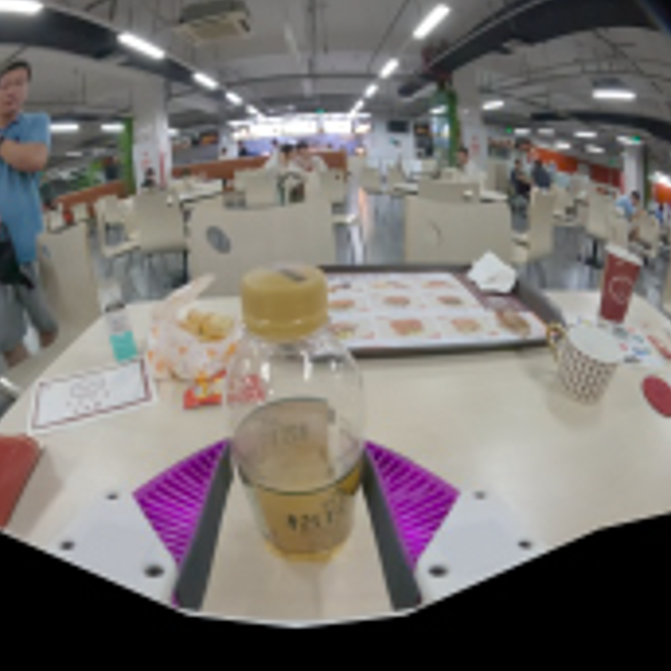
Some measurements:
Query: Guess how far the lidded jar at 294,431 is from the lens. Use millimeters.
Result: It's 110 mm away.
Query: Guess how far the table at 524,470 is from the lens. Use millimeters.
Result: It's 240 mm away.
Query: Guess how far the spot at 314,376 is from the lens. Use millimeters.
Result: It's 108 mm away.
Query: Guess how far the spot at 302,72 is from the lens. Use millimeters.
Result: It's 5644 mm away.
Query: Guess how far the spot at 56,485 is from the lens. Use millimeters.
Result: It's 200 mm away.
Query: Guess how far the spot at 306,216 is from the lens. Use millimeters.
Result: It's 753 mm away.
